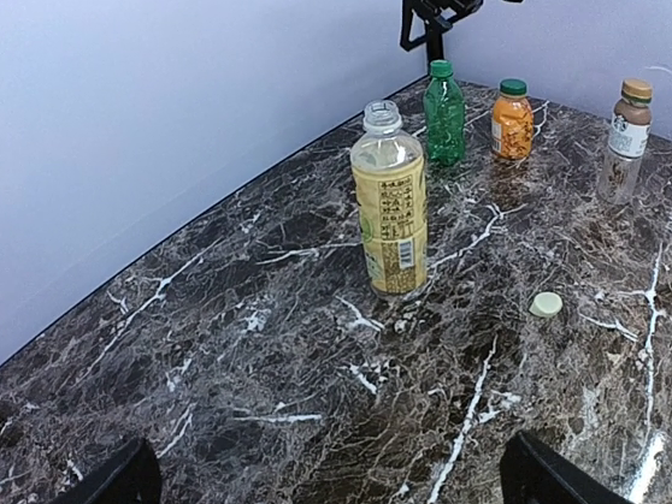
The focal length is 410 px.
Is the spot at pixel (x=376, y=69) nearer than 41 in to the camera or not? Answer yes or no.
yes

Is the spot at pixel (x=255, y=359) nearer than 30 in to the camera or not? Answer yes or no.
yes

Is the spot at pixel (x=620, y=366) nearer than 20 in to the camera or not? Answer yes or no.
yes

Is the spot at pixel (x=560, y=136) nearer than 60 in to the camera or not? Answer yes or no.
yes

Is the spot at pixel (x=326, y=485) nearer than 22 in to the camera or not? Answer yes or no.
yes

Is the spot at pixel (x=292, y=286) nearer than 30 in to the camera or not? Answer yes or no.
yes

